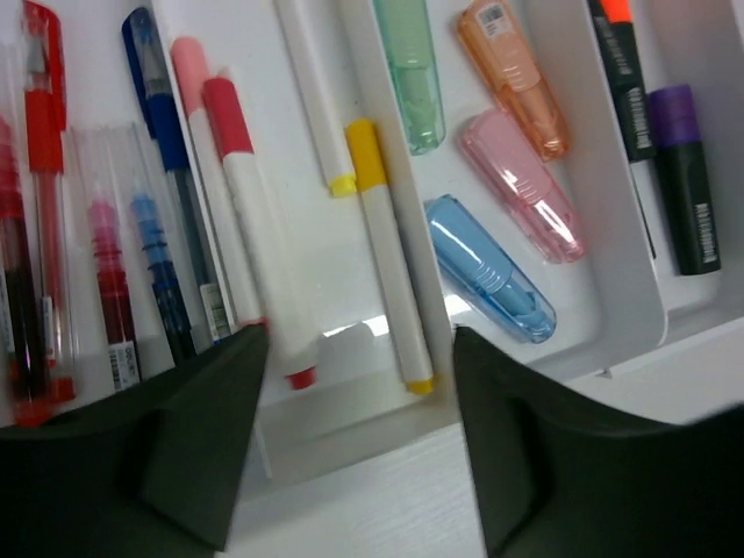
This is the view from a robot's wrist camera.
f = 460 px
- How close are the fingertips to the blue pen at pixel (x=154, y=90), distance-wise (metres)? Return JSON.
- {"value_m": 0.12}
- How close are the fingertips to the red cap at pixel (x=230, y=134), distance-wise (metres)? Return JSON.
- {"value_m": 0.09}
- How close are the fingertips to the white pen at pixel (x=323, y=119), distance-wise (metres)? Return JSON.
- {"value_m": 0.10}
